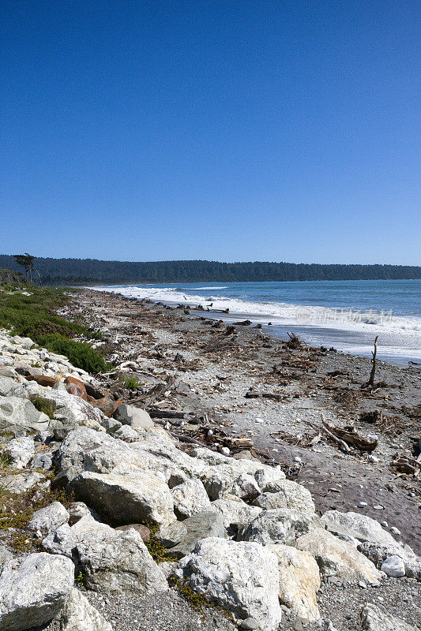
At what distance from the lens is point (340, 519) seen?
4.28m

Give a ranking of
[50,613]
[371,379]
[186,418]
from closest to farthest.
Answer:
1. [50,613]
2. [186,418]
3. [371,379]

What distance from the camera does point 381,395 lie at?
34.4 feet

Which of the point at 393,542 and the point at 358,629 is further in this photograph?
the point at 393,542

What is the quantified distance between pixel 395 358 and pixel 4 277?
58789mm

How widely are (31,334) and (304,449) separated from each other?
438 inches

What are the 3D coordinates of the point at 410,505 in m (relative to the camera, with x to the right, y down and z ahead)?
(2.86, 2.73, 5.32)

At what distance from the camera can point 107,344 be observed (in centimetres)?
1475

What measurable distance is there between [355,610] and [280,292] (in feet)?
251

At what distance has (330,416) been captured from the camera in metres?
8.91

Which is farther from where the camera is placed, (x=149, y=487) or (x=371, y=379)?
(x=371, y=379)

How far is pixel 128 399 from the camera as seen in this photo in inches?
332

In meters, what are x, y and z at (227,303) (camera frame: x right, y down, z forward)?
(2.30, -1.62, 49.19)

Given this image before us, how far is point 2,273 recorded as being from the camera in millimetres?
62500

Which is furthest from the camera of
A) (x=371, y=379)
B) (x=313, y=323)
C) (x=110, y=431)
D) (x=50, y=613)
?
(x=313, y=323)

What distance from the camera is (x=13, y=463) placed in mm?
3525

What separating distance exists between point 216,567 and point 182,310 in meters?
35.0

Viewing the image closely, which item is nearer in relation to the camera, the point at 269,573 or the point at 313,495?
the point at 269,573

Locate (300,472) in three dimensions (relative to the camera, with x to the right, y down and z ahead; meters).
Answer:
(1.47, 2.56, 6.07)

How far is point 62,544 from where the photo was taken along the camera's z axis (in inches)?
97.9

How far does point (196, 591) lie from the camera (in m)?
2.47

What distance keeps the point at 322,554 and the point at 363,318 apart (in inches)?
1125

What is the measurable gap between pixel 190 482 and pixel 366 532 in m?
2.01
